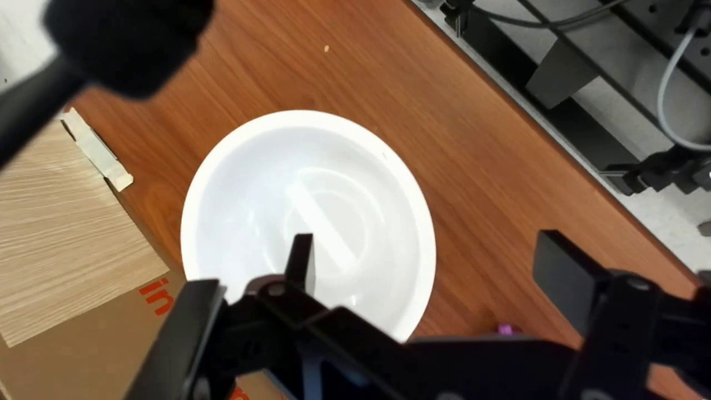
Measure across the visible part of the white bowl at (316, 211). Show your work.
True size ≈ 20.4 cm
Edges: (189, 188), (435, 242)
Size in the image = √((435 - 189)² + (242 - 188)²) = 252 px
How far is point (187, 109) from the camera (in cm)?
41.7
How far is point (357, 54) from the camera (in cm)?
36.2
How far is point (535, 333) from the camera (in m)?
0.335
